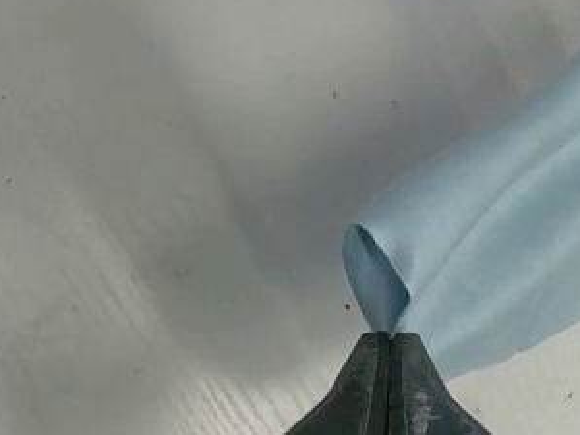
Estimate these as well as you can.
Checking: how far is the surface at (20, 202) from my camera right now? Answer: 18.9cm
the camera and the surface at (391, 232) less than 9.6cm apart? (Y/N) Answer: N
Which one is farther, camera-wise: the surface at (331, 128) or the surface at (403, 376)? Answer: The surface at (331, 128)
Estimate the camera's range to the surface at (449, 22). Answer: 24.7cm
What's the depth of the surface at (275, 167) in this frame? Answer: 21.6cm
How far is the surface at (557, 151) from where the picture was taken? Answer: 16.9cm
